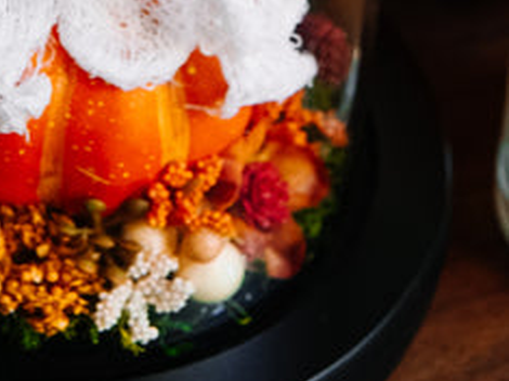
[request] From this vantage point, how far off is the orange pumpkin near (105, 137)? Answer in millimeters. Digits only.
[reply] 389
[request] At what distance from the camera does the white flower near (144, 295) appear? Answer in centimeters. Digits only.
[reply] 39.6
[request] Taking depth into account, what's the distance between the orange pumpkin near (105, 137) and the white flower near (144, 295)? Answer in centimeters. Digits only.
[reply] 2.7
